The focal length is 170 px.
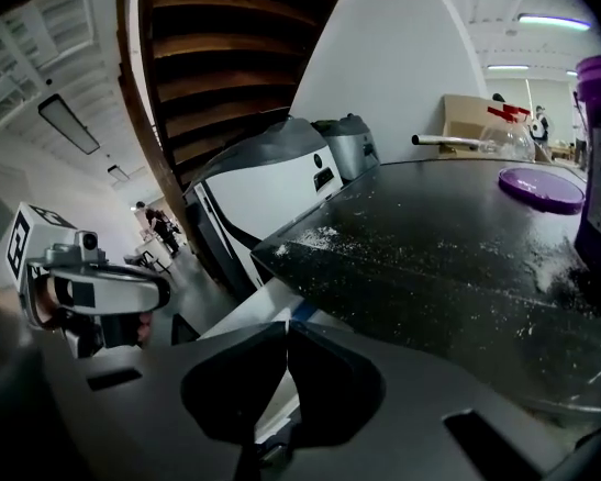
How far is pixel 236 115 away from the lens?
3.718 ft

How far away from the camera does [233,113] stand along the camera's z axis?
111.3 cm

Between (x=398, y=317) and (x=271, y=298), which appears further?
(x=271, y=298)

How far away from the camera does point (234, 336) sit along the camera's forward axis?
75 mm

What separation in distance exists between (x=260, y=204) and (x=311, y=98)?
146.9 centimetres

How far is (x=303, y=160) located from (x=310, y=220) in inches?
11.52

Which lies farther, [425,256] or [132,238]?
[132,238]

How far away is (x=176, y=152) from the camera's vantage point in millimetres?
1050

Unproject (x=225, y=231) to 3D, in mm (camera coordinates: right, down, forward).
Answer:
(-281, -36, 589)

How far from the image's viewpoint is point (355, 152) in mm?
925

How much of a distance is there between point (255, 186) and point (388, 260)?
404mm

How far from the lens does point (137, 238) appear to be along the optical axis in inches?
121.70

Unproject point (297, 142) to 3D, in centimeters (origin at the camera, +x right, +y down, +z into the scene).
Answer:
(-0.7, -30.7, 47.6)

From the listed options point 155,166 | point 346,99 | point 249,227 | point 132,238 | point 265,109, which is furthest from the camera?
point 132,238

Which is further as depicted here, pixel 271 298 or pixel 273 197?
pixel 273 197

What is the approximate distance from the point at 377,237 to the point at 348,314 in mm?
105

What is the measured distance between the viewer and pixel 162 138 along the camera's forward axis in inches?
32.57

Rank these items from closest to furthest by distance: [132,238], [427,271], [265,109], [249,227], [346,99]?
1. [427,271]
2. [249,227]
3. [346,99]
4. [265,109]
5. [132,238]

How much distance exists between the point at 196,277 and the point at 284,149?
247.8 centimetres

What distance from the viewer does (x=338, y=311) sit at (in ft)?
0.40

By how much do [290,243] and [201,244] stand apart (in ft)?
4.62

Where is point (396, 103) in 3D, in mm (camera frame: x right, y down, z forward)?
(721, -1001, 940)

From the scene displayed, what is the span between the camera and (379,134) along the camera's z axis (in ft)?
3.84
